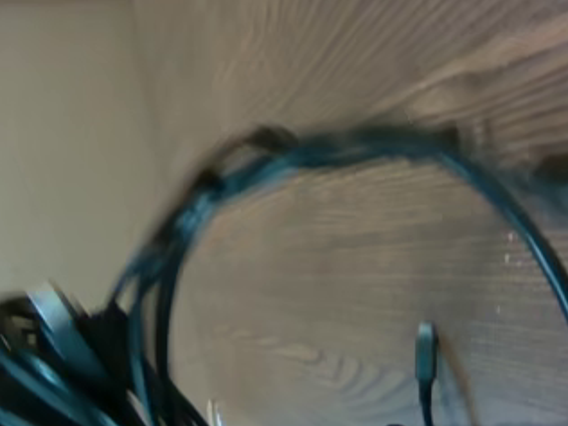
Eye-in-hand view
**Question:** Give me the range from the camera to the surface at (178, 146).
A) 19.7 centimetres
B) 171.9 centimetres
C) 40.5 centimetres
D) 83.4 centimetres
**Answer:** D

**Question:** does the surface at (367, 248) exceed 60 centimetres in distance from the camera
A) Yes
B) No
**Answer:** B

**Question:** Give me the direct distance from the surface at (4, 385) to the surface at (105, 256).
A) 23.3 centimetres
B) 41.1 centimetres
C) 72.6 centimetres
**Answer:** C

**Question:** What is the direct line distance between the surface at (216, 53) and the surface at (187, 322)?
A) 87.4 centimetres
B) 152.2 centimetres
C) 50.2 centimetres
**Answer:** C

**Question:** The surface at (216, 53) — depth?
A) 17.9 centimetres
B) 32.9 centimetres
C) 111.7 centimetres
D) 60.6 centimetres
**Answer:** D

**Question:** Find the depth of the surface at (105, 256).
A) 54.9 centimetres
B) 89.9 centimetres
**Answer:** B

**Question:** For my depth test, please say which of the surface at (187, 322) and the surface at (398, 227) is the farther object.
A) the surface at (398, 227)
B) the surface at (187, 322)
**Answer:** B

